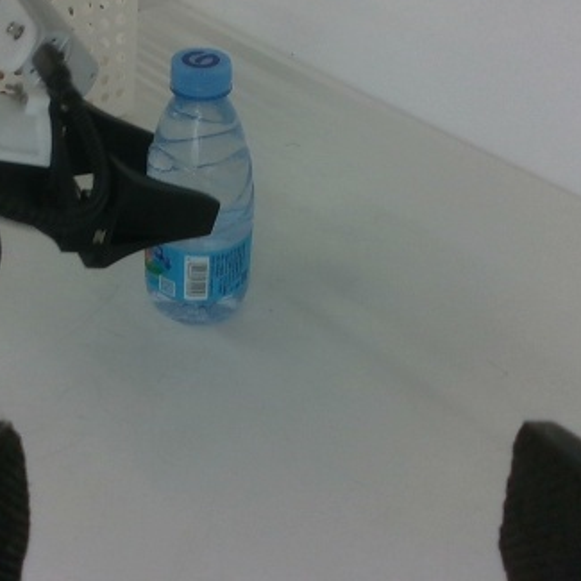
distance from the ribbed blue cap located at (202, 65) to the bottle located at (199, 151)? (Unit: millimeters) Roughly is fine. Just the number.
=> 44
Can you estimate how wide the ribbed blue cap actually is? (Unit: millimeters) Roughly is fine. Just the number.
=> 30
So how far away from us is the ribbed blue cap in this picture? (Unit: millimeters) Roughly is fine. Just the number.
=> 407
